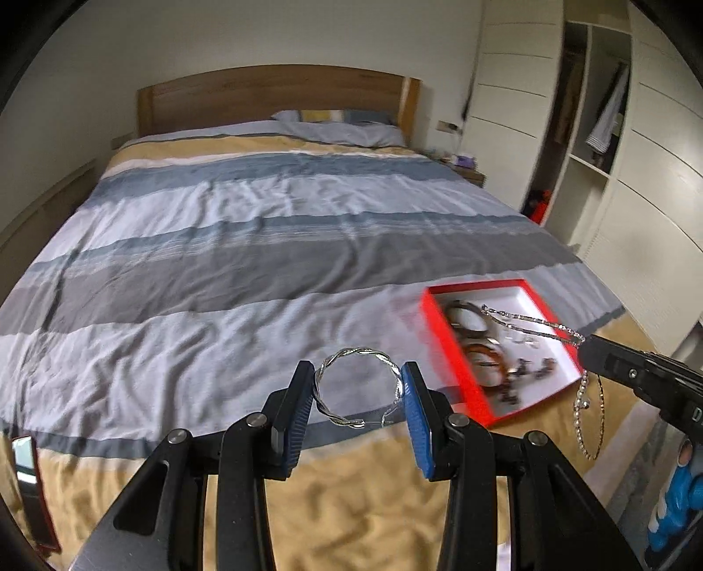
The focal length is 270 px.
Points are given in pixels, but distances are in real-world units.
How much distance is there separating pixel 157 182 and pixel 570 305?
4.223 feet

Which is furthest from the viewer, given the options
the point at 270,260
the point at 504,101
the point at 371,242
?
the point at 504,101

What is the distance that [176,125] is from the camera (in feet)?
3.67

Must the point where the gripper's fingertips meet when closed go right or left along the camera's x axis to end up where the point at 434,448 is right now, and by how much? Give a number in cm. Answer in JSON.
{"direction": "right", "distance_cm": 2.3}

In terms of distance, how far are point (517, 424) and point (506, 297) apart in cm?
24.0

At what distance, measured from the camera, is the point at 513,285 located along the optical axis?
16.38 inches

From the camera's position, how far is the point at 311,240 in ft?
1.62

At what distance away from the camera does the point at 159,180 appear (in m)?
0.73

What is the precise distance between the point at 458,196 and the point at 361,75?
3.948 ft

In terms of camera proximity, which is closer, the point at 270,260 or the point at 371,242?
the point at 270,260

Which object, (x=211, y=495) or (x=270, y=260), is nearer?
(x=211, y=495)

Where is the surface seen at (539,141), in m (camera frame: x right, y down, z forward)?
(1.092, -0.944, 1.136)

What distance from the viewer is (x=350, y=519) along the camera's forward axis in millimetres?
171

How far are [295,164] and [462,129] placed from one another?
5.268 feet

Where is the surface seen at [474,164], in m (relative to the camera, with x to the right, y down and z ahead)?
(0.877, -1.015, 1.710)

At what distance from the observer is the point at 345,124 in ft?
4.29

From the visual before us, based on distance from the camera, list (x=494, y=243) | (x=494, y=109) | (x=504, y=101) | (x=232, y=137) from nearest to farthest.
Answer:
(x=494, y=243) → (x=232, y=137) → (x=504, y=101) → (x=494, y=109)

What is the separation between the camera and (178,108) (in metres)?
1.05

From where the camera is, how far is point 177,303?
327 mm

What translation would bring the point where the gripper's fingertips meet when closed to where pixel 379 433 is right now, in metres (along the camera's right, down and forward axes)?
(0.022, 0.096, 0.111)

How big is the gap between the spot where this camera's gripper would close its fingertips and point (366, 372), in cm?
17.3

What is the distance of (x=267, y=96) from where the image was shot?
122.0 centimetres

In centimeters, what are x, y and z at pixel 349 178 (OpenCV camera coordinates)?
(-2.6, -39.7, 82.4)

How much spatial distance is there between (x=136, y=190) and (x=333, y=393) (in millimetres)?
984

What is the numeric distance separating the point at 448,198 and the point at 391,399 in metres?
0.73

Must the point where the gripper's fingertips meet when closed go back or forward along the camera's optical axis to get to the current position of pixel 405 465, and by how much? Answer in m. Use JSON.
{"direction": "forward", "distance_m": 0.085}

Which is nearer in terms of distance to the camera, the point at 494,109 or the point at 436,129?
the point at 494,109
